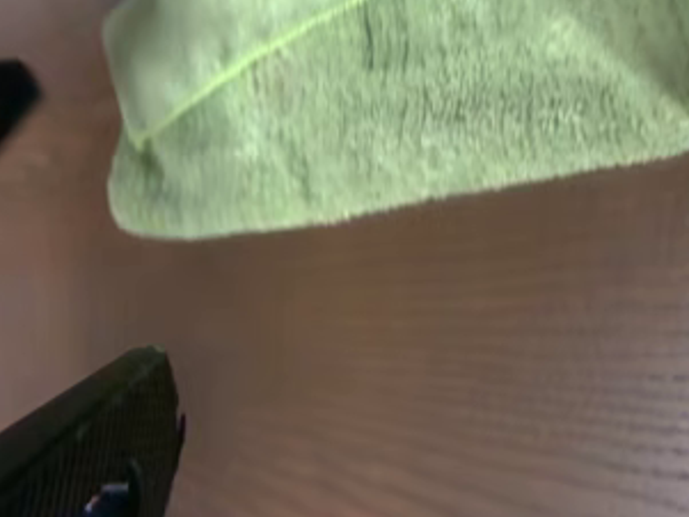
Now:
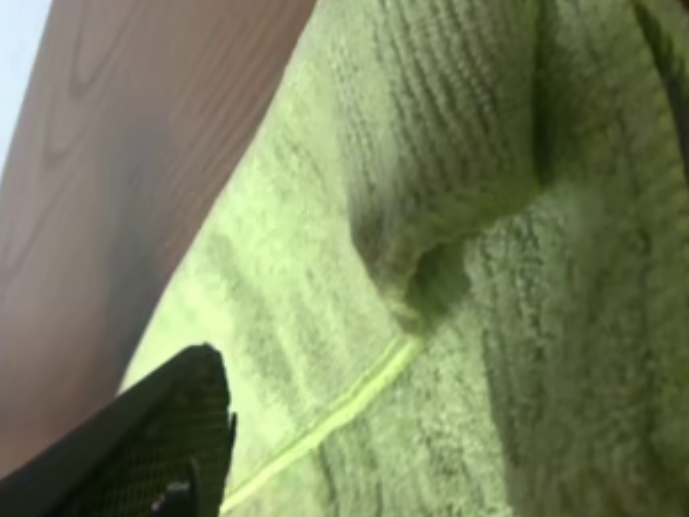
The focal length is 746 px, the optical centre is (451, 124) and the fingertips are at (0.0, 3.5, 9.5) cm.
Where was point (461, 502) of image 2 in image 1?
[468, 42]
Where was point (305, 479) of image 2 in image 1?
[346, 37]
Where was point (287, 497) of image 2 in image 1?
[323, 53]
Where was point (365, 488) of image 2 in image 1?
[396, 42]
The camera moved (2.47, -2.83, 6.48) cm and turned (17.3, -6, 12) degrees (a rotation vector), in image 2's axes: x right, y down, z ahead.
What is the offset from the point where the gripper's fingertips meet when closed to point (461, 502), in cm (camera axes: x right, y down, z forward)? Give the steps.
Match in image 1: (468, 42)
Lens distortion: small
Corrected for the turn = (468, 42) rotated by (-17.3, 6, -12) degrees = (553, 258)
Shift in y = 258 − 502 = -244 px
Pixels from centre = 258 − 124 = 134 px
Depth = (focal length × move down − pixels from centre × move ahead) / shift = (746 × (-2.83) − 134 × 6.48) / (-244) = (-2111.18 − 868.32) / (-244) = -2979.5 / (-244) = 12.2 cm
Right of the camera = (x − centre x) × depth / focal length = (461 − 451) × 12.2 / 746 = 0.2 cm
Down from the camera = (y − centre y) × depth / focal length = (502 − 124) × 12.2 / 746 = 6.2 cm
Offset = (right, down, depth) − fingertips = (0.2, 6.2, 12.2) − (0.0, 3.5, 9.5) = (0.2, 2.7, 2.7) cm
If I closed now, would that point be between the fingertips? no
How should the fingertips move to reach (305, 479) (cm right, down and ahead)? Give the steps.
Match in image 1: (346, 37)
Lens distortion: small
Corrected for the turn = (346, 37) rotated by (-17.3, 6, -12) degrees = (432, 278)
Shift in y = 278 − 479 = -201 px
Pixels from centre = 278 − 124 = 154 px
Depth = (focal length × move down − pixels from centre × move ahead) / shift = (746 × (-2.83) − 154 × 6.48) / (-201) = (-2111.18 − 997.92) / (-201) = -3109.1 / (-201) = 15.5 cm
Right of the camera = (x − centre x) × depth / focal length = (305 − 451) × 15.5 / 746 = -3.0 cm
Down from the camera = (y − centre y) × depth / focal length = (479 − 124) × 15.5 / 746 = 7.4 cm
Offset = (right, down, depth) − fingertips = (-3.0, 7.4, 15.5) − (0.0, 3.5, 9.5) = (-3.0, 3.9, 6.0) cm
If I closed now, would that point be between the fingertips? no
